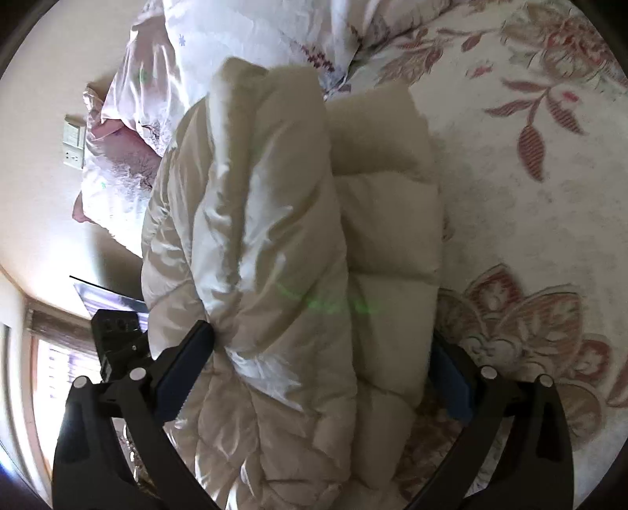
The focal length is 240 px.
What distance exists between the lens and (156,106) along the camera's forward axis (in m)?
0.26

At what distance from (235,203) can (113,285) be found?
45.04 inches

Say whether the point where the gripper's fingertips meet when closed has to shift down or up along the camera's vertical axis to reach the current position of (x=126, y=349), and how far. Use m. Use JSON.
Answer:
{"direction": "down", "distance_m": 0.062}

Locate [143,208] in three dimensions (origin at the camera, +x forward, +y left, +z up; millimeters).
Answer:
(428, 372, 102)

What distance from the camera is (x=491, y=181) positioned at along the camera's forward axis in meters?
0.10

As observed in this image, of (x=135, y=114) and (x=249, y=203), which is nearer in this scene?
(x=249, y=203)

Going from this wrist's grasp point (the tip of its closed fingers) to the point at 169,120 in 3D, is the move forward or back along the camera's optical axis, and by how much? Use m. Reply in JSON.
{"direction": "forward", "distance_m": 0.148}

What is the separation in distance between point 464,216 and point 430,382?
0.280ft

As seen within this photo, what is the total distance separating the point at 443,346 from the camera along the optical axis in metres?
0.08

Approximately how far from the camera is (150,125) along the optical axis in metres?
0.29

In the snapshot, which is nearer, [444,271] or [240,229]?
[240,229]

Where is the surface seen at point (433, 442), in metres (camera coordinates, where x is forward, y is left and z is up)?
(0.078, -0.059, -0.091)

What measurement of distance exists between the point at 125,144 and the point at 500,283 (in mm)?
571

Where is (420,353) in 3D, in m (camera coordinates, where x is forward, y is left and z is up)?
(0.082, -0.042, -0.039)

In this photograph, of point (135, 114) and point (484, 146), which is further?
point (135, 114)

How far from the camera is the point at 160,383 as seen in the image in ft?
0.20

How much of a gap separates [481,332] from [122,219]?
2.273 ft

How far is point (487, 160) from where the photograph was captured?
0.324 ft

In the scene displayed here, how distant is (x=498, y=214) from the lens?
90 mm

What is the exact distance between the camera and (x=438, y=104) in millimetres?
132

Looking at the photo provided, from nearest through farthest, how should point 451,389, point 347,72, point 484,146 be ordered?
point 451,389, point 484,146, point 347,72

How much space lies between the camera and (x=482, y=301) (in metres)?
0.09

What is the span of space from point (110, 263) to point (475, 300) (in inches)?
45.53

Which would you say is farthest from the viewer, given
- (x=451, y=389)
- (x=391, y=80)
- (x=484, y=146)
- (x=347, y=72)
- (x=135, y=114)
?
(x=135, y=114)

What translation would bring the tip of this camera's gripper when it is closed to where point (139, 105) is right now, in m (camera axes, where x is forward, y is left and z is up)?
(0.123, 0.278, 0.276)

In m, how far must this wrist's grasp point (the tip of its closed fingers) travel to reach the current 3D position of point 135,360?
0.21
